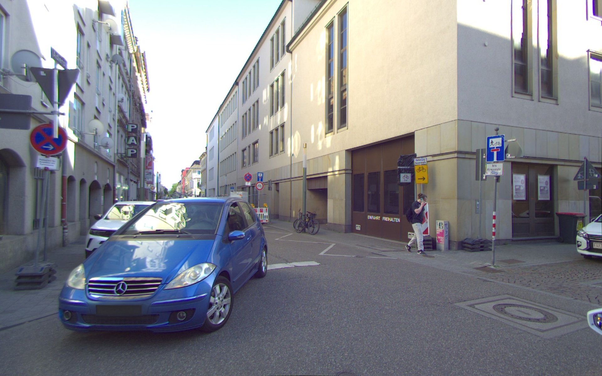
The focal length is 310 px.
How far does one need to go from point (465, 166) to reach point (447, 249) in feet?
8.72

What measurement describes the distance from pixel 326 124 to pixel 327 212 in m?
4.91

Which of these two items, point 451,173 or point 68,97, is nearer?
point 451,173

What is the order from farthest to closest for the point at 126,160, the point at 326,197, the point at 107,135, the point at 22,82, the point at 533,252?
the point at 126,160, the point at 107,135, the point at 326,197, the point at 533,252, the point at 22,82

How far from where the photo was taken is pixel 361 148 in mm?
15206

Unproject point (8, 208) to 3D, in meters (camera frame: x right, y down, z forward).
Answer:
(-7.03, 0.41, 7.36)

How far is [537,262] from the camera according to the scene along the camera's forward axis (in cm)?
789

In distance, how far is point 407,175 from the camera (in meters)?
10.8

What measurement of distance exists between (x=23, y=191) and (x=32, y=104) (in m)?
2.20

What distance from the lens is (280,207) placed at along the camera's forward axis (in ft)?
80.1

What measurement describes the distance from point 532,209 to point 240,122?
3210 cm

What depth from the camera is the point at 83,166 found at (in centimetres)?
1297

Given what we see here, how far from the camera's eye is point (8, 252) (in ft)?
22.0

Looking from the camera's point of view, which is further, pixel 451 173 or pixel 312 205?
pixel 312 205

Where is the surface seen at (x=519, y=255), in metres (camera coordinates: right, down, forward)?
(6.04, 1.76, 8.62)

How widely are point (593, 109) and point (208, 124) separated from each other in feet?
204

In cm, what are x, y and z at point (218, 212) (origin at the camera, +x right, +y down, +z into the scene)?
(-139, 35, 501)

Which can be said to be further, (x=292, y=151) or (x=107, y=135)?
(x=292, y=151)

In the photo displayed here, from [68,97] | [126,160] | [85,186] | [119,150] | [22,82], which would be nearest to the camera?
[22,82]

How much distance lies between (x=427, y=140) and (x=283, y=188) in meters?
14.5

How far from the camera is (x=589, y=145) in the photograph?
1222 cm

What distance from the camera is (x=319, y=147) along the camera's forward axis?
59.8ft

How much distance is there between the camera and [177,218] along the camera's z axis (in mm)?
5142
